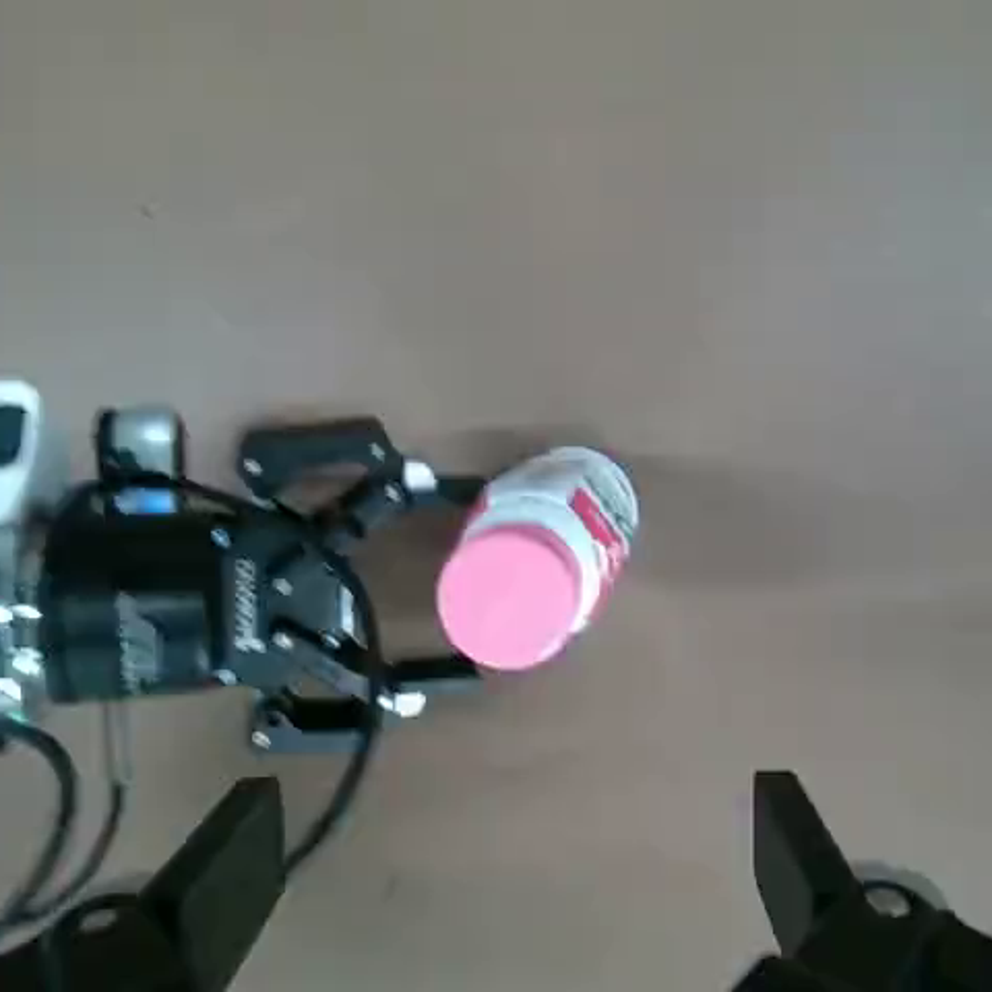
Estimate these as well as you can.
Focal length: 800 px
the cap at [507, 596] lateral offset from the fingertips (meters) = left by 0.009
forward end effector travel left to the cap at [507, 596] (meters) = 0.066
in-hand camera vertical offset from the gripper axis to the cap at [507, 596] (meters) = up by 0.021
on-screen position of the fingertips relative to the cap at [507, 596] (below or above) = below
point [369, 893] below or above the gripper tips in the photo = below
